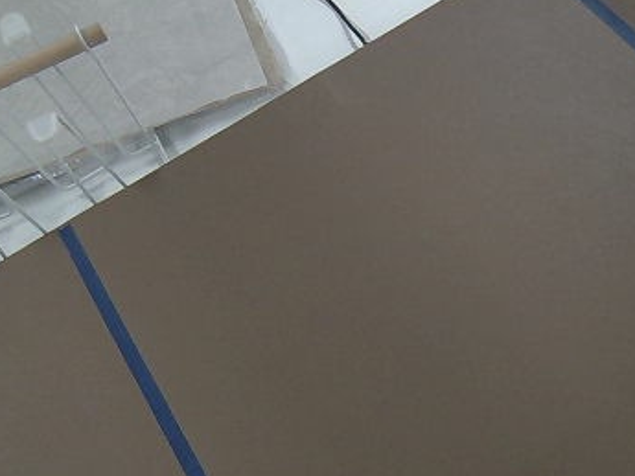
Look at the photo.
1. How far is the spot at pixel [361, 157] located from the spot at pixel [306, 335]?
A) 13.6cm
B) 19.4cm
A
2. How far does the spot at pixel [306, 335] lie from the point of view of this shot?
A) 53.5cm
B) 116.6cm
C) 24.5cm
A
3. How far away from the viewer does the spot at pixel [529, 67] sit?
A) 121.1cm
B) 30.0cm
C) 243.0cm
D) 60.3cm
D
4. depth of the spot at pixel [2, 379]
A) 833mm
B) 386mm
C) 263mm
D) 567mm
D
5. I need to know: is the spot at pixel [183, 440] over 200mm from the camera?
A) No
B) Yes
B
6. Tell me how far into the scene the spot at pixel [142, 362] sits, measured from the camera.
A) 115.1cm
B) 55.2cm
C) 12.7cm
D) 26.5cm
B
